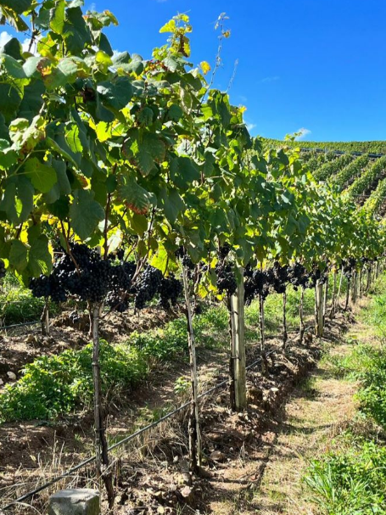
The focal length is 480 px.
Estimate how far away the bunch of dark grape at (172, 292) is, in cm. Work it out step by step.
Edge pixels: (169, 275), (169, 310)
Physical span: about 29.5 cm
Span in the image = 310 - 275 = 35 px
Distance from the camera = focal length * physical span / span in the image = 480 * 29.5 / 35 = 404.6 cm
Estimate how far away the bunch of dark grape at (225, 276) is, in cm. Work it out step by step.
Edge pixels: (225, 261), (227, 295)
Physical span: about 36.7 cm
Span in the image = sqrt((227 - 225)^2 + (295 - 261)^2) = 34 px
Distance from the camera = focal length * physical span / span in the image = 480 * 36.7 / 34 = 518.1 cm
